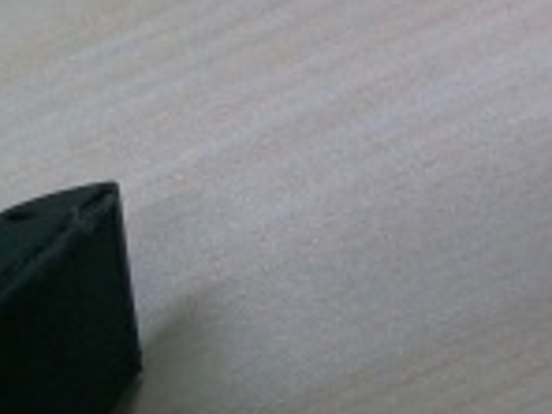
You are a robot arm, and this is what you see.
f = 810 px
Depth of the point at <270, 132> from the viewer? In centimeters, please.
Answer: 11.7 centimetres.
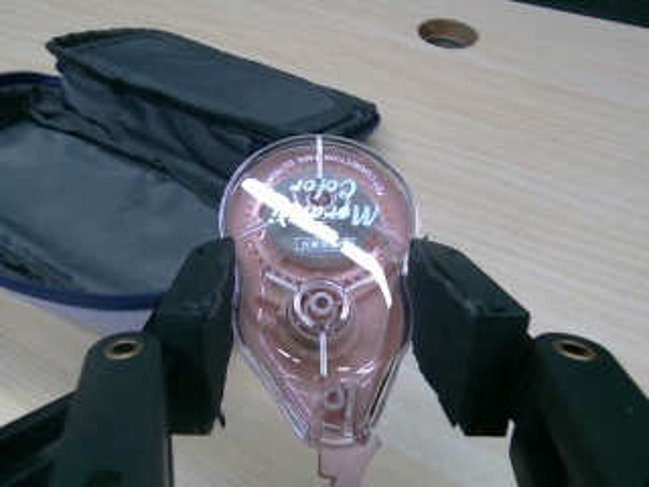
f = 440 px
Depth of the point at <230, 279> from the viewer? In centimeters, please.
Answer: 8.4 centimetres.
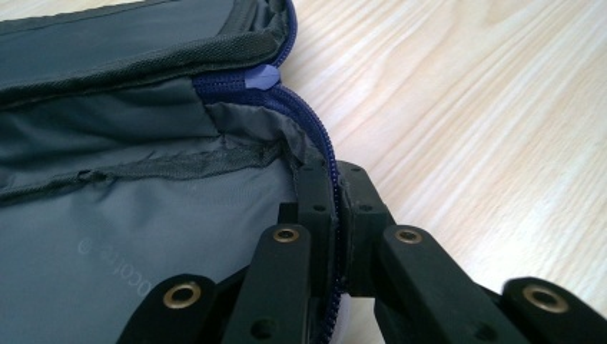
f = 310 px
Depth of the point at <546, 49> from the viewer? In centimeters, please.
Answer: 17.3 centimetres.
